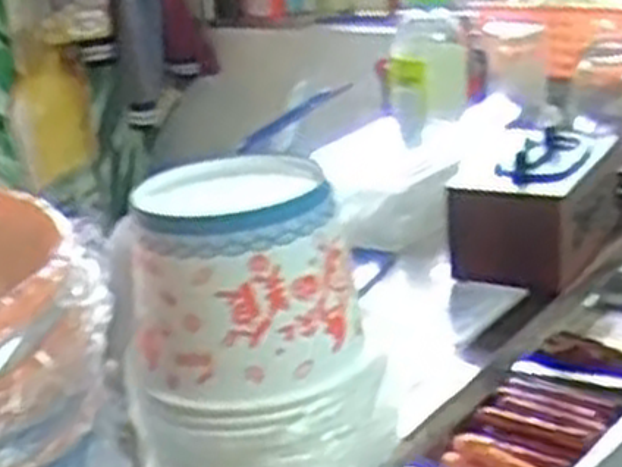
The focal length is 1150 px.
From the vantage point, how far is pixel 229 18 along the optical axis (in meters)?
2.368

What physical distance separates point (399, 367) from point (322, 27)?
1.418m

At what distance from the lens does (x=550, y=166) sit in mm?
889

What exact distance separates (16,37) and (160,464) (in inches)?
64.89

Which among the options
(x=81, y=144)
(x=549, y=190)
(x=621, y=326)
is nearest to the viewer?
(x=549, y=190)

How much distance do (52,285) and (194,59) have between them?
1.891 meters

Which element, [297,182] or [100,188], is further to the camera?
[100,188]

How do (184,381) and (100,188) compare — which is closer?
(184,381)

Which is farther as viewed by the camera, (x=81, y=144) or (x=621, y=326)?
(x=81, y=144)

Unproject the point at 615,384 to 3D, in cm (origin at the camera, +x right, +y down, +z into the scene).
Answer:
(35.0, 17.4, 133.5)

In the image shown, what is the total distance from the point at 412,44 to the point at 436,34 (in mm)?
39

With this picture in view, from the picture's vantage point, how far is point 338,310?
60.1 centimetres

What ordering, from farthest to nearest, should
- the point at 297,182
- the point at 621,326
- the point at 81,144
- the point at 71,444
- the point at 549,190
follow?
the point at 81,144, the point at 621,326, the point at 549,190, the point at 297,182, the point at 71,444

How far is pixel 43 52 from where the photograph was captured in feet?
7.091

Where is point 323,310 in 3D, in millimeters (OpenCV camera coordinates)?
(6, 40, 592)

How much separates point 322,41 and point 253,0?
0.164 metres

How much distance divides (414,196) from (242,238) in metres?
0.385

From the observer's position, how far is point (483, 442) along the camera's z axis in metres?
1.243

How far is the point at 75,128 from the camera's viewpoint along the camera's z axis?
230.4 cm

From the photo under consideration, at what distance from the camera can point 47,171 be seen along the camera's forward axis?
7.526 feet

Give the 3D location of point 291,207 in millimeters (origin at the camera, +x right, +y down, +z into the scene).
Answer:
(-10, -13, 587)

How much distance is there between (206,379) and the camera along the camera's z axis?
588 millimetres

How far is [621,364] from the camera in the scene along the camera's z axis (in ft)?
4.517
